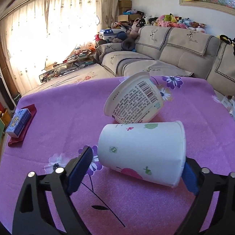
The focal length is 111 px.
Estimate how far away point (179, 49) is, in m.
1.08
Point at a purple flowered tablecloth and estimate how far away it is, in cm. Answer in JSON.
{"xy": [151, 208], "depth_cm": 9.8}
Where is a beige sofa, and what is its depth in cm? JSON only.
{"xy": [178, 58], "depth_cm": 110.9}
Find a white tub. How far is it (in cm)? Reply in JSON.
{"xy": [135, 101], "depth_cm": 12.7}
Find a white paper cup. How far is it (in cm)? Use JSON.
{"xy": [142, 150], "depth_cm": 9.4}
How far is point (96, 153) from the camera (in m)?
0.15
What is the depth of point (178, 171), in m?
0.08
